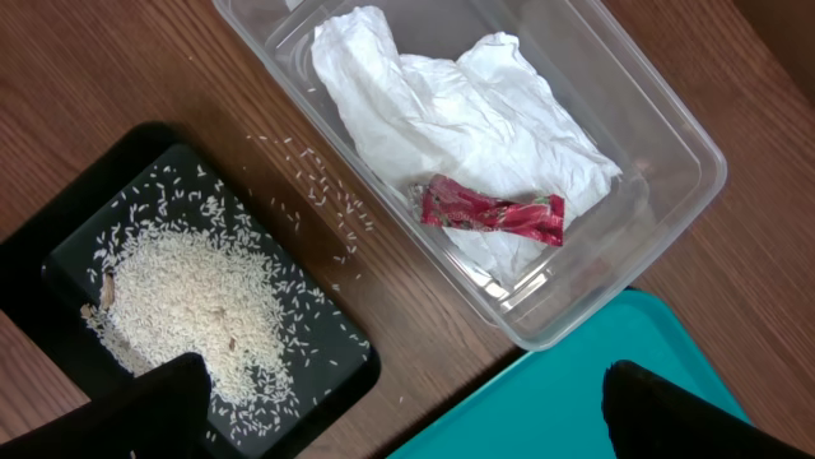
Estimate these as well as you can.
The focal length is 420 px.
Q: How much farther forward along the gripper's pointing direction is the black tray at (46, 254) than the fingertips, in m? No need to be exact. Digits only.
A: 0.23
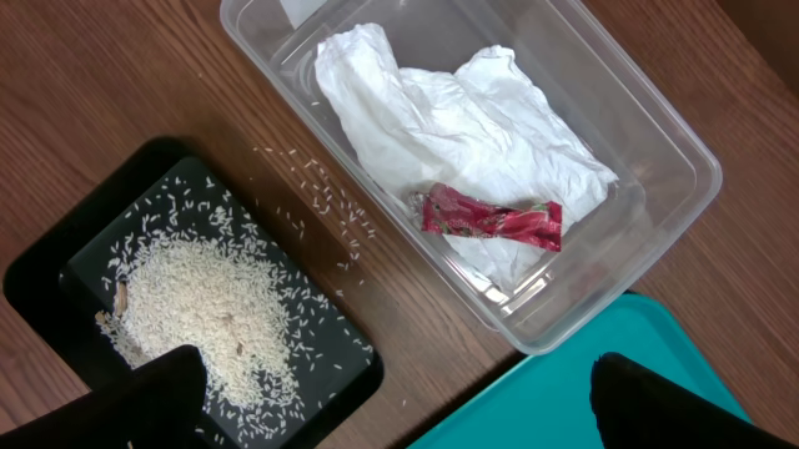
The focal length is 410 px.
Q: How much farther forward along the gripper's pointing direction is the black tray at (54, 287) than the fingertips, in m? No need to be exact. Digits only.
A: 0.22
